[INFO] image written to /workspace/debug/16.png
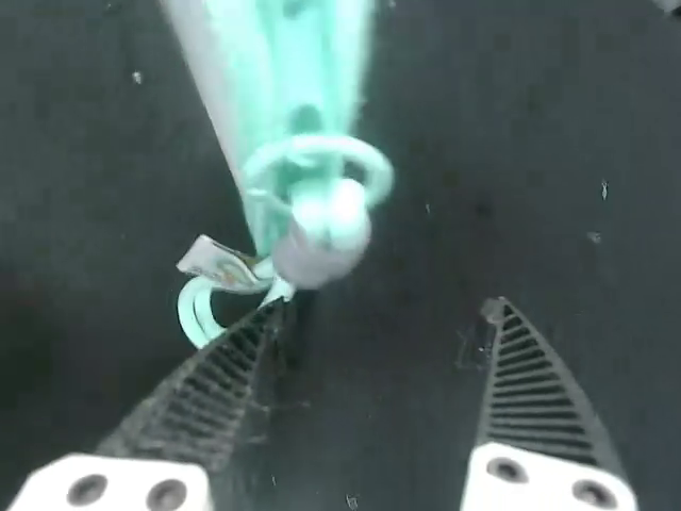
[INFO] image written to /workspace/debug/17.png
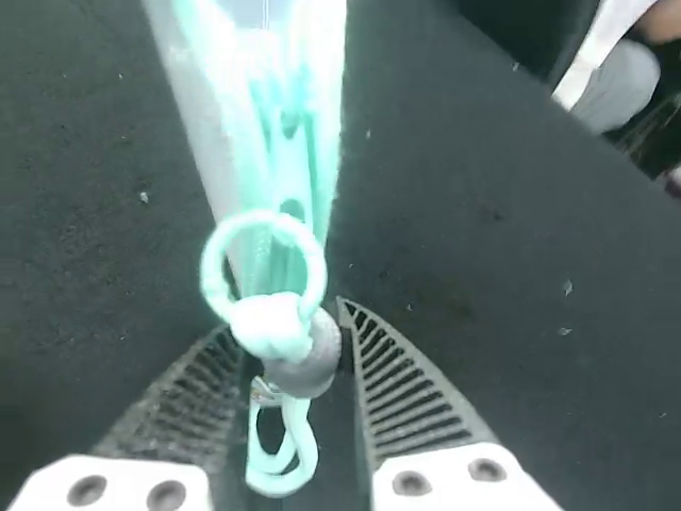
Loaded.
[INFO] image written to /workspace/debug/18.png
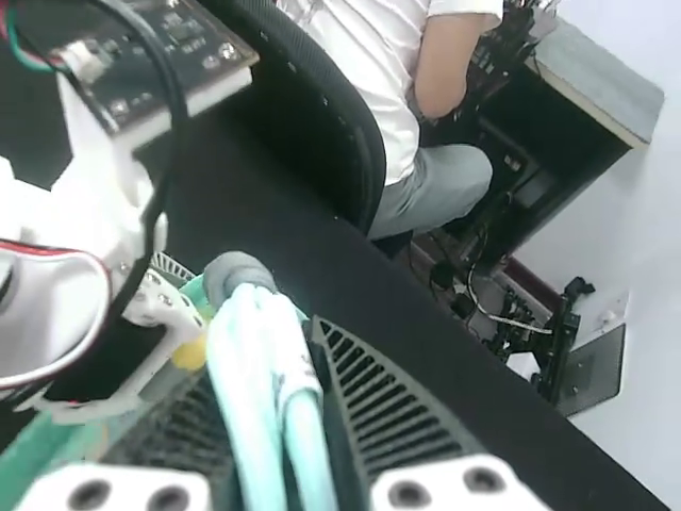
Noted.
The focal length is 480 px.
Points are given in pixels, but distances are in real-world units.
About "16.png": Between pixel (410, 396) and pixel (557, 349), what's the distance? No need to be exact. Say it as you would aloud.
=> nine centimetres
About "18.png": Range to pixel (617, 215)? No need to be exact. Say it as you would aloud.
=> one hundred thirty-two centimetres
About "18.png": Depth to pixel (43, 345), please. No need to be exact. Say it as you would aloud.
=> twelve centimetres
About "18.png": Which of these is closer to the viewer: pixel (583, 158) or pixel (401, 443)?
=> pixel (401, 443)
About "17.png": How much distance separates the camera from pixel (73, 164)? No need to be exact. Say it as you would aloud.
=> twenty-nine centimetres
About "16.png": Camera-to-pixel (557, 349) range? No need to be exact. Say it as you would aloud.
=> twenty-seven centimetres
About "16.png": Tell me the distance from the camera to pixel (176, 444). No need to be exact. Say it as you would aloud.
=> eight centimetres
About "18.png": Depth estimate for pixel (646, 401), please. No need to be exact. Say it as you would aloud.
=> ninety-four centimetres
